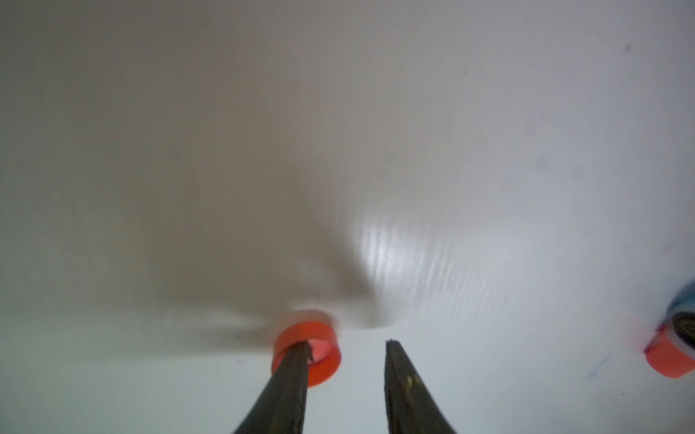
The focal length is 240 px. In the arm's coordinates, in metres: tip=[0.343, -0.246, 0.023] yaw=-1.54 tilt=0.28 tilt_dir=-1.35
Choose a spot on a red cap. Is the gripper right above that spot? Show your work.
Red cap: pixel (324, 369)
Where the gripper would land: (344, 344)
Offset right in the picture ≈ -0.009 m
Offset up in the picture ≈ -0.010 m
Picture right, in the arm's axes = (cos(yaw), sin(yaw)) = (cos(-1.54), sin(-1.54)) = (0.031, -1.000)
Picture up, in the arm's axes = (-sin(yaw), cos(yaw)) = (1.000, 0.031)
Move = offset right × picture right + offset up × picture up = -0.009 × (0.031, -1.000) + (-0.010) × (1.000, 0.031) = (-0.010, 0.009) m
New position = tip + move = (0.343, -0.246) + (-0.010, 0.009) = (0.333, -0.237) m
Distance to move = √((-0.010)² + 0.009²) = 0.013 m
Lined up (within 0.02 m)? 0.013 < 0.02, so yes
